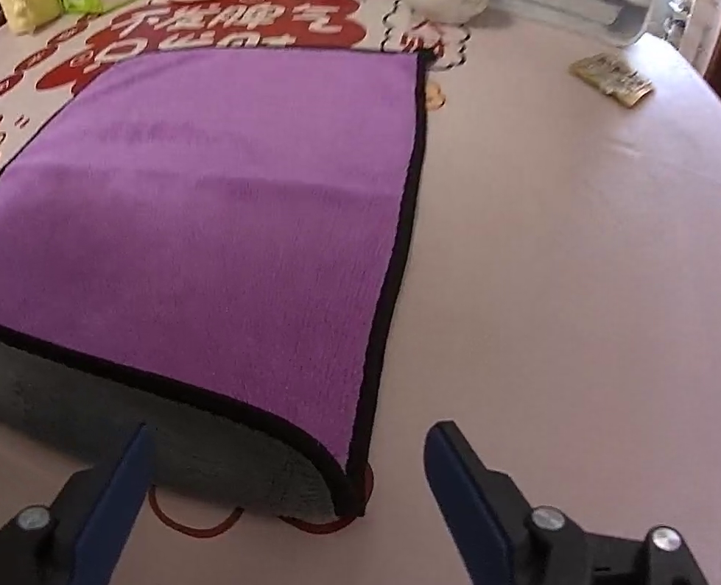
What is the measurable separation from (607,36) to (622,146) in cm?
27.2

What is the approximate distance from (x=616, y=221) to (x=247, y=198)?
22.2 centimetres

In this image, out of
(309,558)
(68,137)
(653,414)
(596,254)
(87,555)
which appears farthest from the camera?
(68,137)

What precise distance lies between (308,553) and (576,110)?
36.2cm

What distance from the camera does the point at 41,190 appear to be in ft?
0.772

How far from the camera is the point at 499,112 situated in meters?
0.306

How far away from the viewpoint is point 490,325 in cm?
19.9

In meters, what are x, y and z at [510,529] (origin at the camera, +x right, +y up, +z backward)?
(0.030, -0.043, -0.073)

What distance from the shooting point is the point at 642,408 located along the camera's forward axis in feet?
0.584

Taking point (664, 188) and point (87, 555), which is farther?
point (664, 188)

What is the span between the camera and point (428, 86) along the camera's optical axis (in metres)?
0.320

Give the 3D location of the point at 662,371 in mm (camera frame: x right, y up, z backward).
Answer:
(156, -37, -190)

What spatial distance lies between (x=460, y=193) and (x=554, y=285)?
0.074 m

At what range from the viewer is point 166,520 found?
14.1cm

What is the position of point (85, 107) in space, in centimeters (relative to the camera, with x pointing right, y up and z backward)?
(-21.6, 15.5, -29.3)

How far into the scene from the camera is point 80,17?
1.527 ft

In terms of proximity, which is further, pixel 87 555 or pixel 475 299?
pixel 475 299

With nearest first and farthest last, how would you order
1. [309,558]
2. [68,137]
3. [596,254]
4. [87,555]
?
[87,555], [309,558], [596,254], [68,137]

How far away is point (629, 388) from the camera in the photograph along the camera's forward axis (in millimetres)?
184

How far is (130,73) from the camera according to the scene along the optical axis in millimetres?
324

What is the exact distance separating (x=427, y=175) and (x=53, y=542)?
0.810 ft

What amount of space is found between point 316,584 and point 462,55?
0.407 m

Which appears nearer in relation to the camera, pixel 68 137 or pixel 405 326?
pixel 405 326
